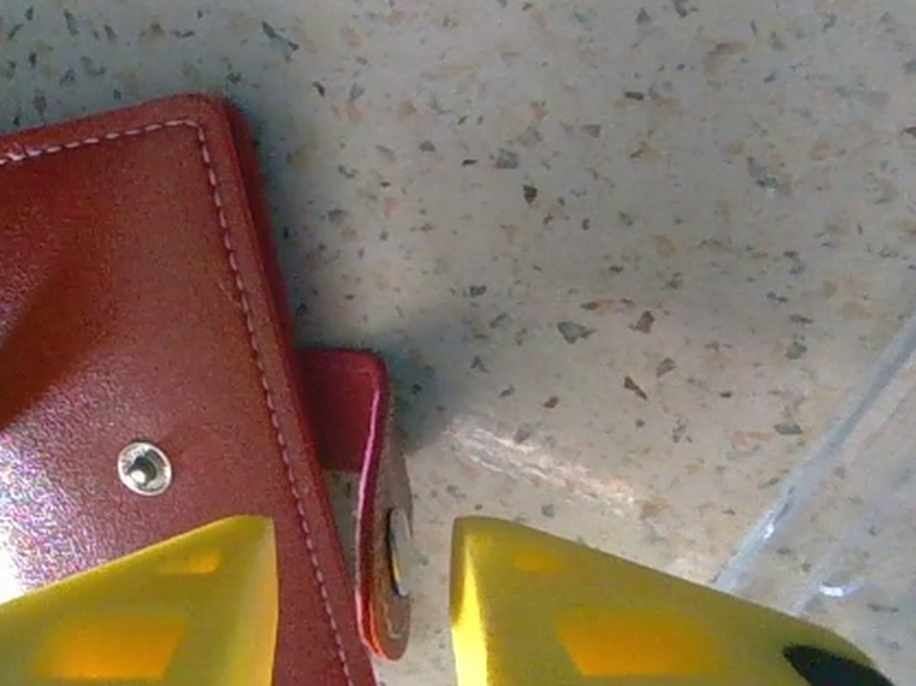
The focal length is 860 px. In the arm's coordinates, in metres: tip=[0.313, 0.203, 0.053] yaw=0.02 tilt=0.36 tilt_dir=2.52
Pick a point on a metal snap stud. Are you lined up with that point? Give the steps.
Metal snap stud: pixel (143, 470)
Spot straight below the gripper: (439, 396)
Gap right in the image ≈ -0.042 m
Gap up in the image ≈ -0.009 m
Image right, in the arm's axes = (cos(yaw), sin(yaw)) = (cos(0.02), sin(0.02)) = (1.000, 0.020)
Image up, in the arm's axes = (-sin(yaw), cos(yaw)) = (-0.020, 1.000)
Move = gap right × image right + gap up × image up = -0.042 × (1.000, 0.020) + (-0.009) × (-0.020, 1.000) = (-0.042, -0.010) m
Goal = tip + move = (0.313, 0.203) + (-0.042, -0.010) = (0.271, 0.193) m
Length of the move = √((-0.042)² + (-0.010)²) = 0.043 m
Lined up (within 0.02 m)? 0.043 ≥ 0.02, so no
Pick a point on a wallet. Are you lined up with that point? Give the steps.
Wallet: pixel (71, 296)
Spot straight below the gripper: (439, 396)
Gap right in the image ≈ -0.052 m
Gap up in the image ≈ 0.018 m
Image right, in the arm's axes = (cos(yaw), sin(yaw)) = (cos(0.02), sin(0.02)) = (1.000, 0.020)
Image up, in the arm's axes = (-sin(yaw), cos(yaw)) = (-0.020, 1.000)
Move = gap right × image right + gap up × image up = -0.052 × (1.000, 0.020) + 0.018 × (-0.020, 1.000) = (-0.052, 0.017) m
Goal = tip + move = (0.313, 0.203) + (-0.052, 0.017) = (0.261, 0.220) m
Length of the move = √((-0.052)² + 0.017²) = 0.055 m
Lined up (within 0.02 m)? 0.055 ≥ 0.02, so no
